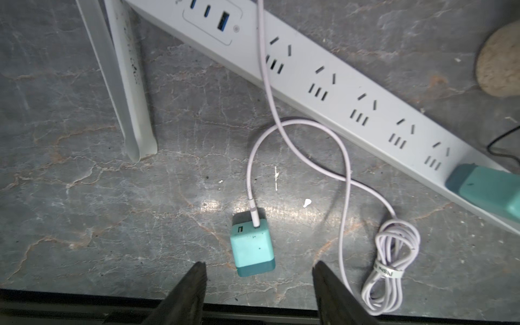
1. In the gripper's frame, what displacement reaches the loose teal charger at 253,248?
Left 0.2 inches, down 2.6 inches and forward 2.6 inches
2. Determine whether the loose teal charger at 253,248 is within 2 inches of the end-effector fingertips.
Nope
